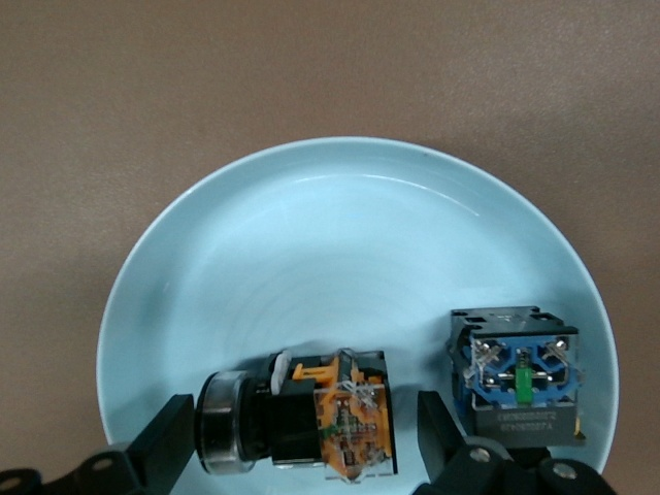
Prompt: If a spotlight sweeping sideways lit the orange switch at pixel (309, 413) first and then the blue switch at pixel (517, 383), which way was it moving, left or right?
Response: right

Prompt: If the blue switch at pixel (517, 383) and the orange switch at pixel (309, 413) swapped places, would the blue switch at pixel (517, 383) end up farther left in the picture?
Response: yes

